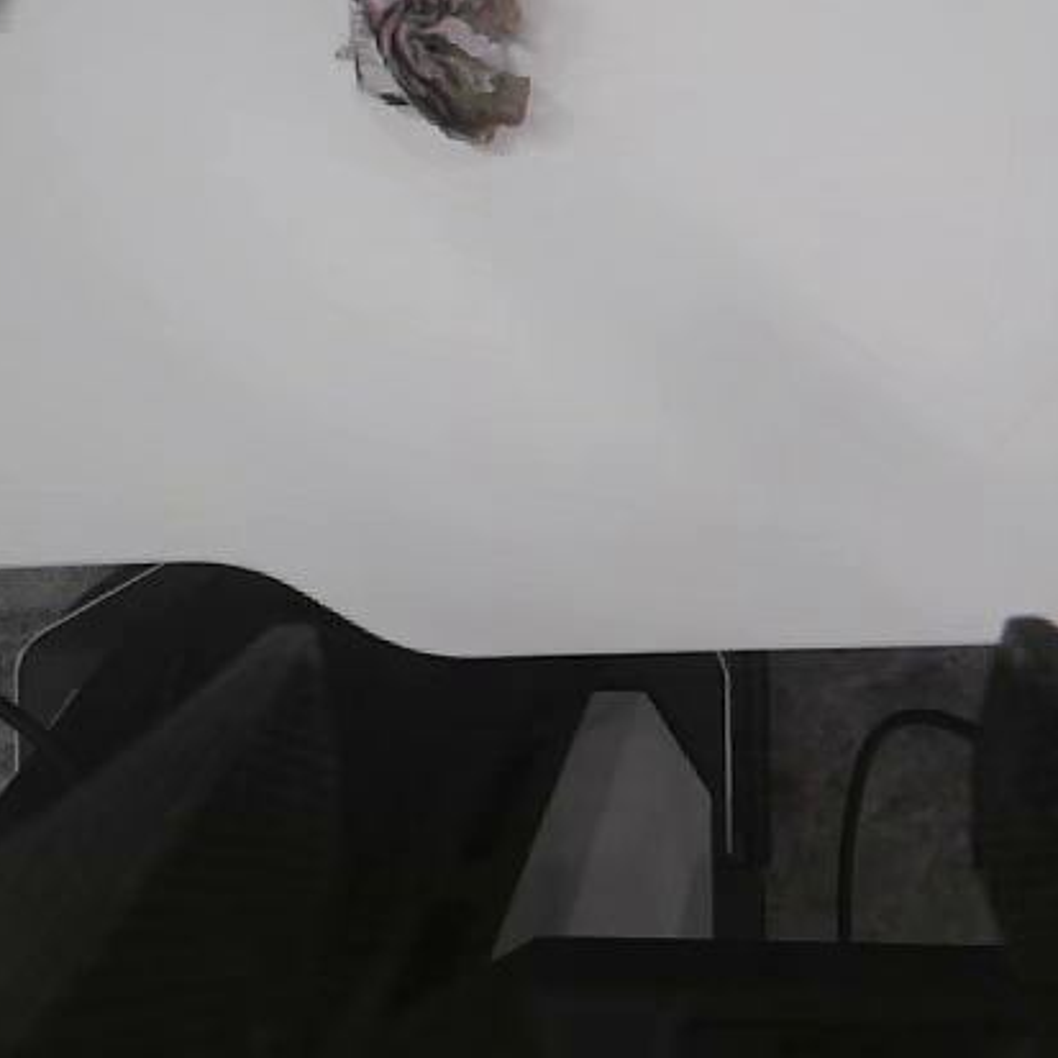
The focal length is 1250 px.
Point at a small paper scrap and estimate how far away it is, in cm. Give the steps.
Location: (431, 14)
Edges: (349, 40), (511, 40)
Apparent span = 511 - 349 = 162 px
Actual span: about 3.7 cm
Distance = focal length * actual span / apparent span = 1250 * 3.7 / 162 = 28.5 cm
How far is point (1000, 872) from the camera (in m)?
0.112
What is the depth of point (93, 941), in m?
0.070
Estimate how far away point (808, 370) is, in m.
0.282
